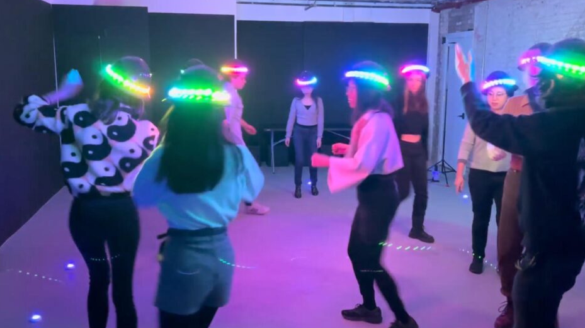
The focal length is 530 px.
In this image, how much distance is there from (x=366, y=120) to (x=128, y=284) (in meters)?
1.45

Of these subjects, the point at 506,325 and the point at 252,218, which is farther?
the point at 252,218

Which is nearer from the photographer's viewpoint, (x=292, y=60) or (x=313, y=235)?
(x=313, y=235)

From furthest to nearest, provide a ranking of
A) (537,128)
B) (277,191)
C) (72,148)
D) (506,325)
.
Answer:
(277,191) → (506,325) → (72,148) → (537,128)

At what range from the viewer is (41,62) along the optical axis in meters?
6.36

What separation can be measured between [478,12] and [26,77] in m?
6.11

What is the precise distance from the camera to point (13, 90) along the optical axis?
207 inches

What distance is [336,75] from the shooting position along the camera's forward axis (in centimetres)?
918

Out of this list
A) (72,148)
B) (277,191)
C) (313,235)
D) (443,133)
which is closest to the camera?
(72,148)

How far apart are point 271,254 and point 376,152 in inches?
81.6

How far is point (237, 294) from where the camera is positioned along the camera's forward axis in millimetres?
3675

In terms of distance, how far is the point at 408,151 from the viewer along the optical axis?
454cm

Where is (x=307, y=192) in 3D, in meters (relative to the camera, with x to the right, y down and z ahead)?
(0.20, 0.39, 7.00)

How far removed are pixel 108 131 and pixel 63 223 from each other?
3619 millimetres

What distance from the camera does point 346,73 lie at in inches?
117

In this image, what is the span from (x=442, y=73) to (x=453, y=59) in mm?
383

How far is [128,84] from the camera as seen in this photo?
2406 mm

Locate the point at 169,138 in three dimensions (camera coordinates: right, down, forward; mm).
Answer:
(-437, -91, 1870)

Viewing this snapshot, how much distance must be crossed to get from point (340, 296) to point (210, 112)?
218 cm

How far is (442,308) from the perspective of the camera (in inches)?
136

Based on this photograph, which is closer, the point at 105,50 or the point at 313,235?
the point at 313,235

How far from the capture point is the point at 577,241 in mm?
1977

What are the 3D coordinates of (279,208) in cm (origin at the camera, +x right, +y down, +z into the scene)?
(-15, 52, 612)
